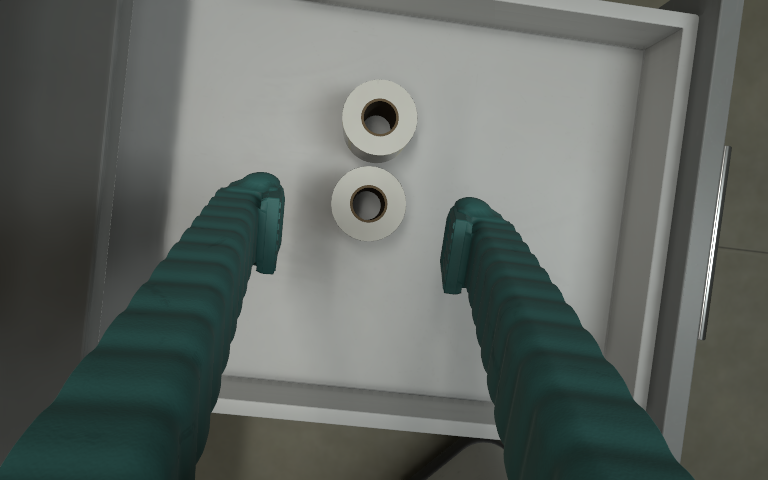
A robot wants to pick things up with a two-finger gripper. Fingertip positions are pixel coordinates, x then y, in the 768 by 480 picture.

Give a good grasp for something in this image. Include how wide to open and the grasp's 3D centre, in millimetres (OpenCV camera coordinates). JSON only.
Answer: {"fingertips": [[330, 108], [423, 138]], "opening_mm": 80, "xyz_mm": [-5, -95, 461]}

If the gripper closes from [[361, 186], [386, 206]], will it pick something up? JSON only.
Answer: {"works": false, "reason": "too_narrow"}

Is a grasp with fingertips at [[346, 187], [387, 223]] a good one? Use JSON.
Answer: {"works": false, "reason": "too_narrow"}

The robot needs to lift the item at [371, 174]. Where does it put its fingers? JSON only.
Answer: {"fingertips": [[321, 199], [413, 209]]}

